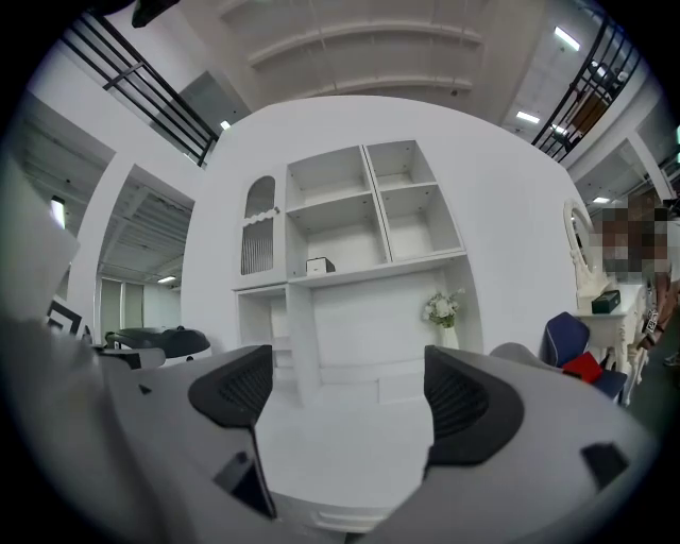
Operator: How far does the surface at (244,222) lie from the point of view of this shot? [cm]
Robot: 69.3cm, roughly.
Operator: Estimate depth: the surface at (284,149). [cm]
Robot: Looks like 110.3cm.
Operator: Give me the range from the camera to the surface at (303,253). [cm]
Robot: I'd estimate 80.5cm.
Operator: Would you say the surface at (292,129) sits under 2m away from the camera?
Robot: Yes.
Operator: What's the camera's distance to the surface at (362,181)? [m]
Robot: The depth is 0.895m.
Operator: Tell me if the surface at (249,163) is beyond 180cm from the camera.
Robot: No.
